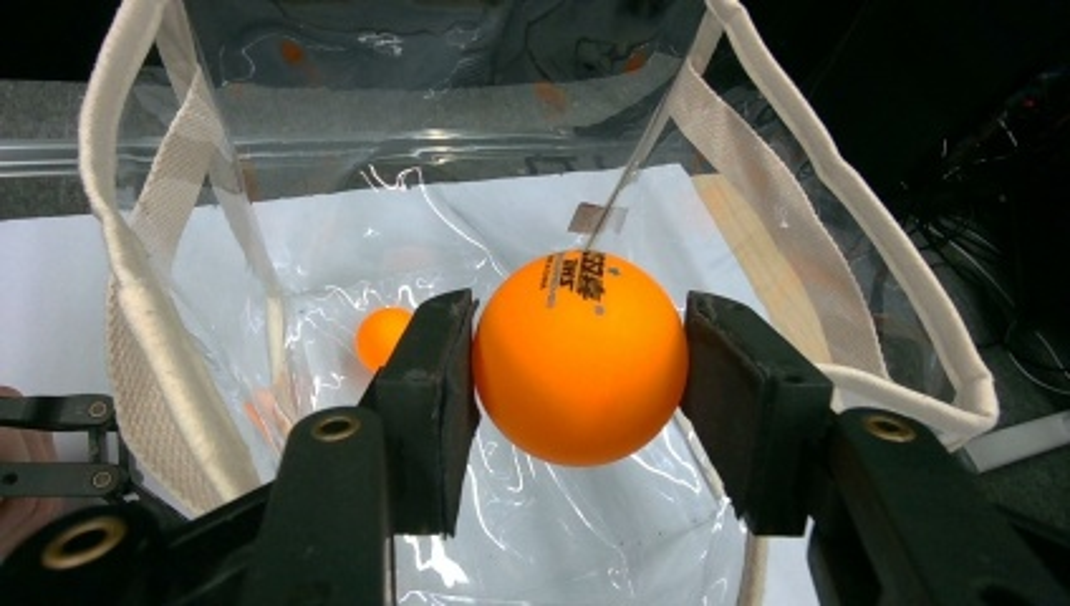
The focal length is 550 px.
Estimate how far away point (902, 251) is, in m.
0.175
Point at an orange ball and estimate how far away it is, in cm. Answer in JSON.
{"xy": [379, 332], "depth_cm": 30.4}
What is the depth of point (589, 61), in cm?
29.4
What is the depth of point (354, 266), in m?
0.350
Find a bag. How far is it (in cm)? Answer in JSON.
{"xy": [402, 145], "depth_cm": 31.1}
